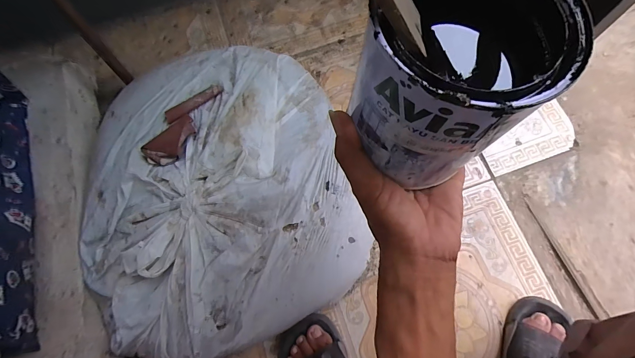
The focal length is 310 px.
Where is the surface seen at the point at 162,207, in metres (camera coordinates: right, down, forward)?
(-0.238, 0.043, 0.481)

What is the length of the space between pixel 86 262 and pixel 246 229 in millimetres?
249

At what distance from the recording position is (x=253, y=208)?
480mm

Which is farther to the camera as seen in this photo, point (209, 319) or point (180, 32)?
point (180, 32)

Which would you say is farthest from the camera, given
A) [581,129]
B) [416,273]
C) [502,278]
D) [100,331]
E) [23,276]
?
[581,129]

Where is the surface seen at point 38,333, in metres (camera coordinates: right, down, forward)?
(-0.402, 0.223, 0.449)

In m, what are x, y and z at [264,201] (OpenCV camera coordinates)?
(-0.083, 0.035, 0.486)

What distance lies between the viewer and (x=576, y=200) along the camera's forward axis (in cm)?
59.2

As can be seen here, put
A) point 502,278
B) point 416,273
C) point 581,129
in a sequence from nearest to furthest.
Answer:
point 416,273
point 502,278
point 581,129

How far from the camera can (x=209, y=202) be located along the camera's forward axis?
1.564ft

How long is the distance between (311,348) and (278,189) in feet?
0.830

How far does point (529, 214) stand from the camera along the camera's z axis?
1.848 feet

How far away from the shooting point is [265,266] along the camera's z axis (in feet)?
1.515

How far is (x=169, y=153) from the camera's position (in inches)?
19.62

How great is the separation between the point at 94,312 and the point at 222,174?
279 mm

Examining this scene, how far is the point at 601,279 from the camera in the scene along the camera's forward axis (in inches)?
21.60

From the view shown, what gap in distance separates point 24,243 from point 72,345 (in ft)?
0.519

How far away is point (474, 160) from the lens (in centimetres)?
60.2

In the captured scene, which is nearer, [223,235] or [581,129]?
[223,235]

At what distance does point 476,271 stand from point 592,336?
8.10 inches

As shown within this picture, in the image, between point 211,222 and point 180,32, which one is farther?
point 180,32

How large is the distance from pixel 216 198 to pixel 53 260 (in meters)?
0.273

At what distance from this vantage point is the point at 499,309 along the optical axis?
1.704ft
